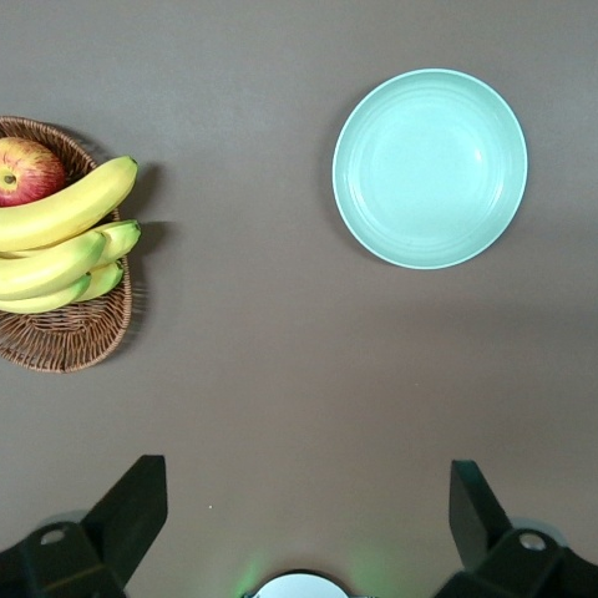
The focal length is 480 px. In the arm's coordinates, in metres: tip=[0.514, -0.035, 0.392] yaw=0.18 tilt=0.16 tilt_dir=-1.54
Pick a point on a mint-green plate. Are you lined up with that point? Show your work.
Mint-green plate: pixel (430, 161)
Spot straight below the gripper: (338, 274)
Gap right in the picture ~ 0.099 m
Gap up in the picture ~ 0.121 m
Picture right, in the arm's axes = (cos(yaw), sin(yaw)) = (cos(0.18), sin(0.18)) = (0.984, 0.179)
Picture up, in the arm's axes = (-sin(yaw), cos(yaw)) = (-0.179, 0.984)
Move = gap right * picture right + gap up * picture up = 0.099 * (0.984, 0.179) + 0.121 * (-0.179, 0.984) = (0.076, 0.137) m
Goal = tip + move = (0.514, -0.035) + (0.076, 0.137) = (0.590, 0.102) m
Length of the move = sqrt(0.076**2 + 0.137**2) = 0.157 m
Lined up (within 0.02 m)? 0.157 >= 0.02, so no
